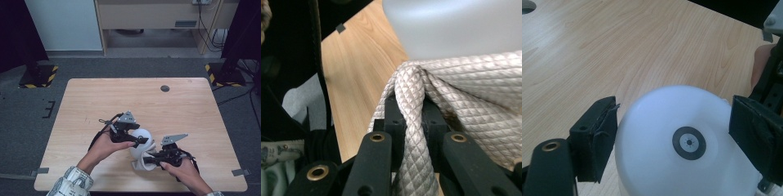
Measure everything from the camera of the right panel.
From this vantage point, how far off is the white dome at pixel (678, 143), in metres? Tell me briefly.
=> It's about 0.098 metres away.
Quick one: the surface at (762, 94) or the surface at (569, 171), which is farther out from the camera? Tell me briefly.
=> The surface at (762, 94), by depth.
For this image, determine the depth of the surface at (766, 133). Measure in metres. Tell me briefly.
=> I'd estimate 0.066 metres.
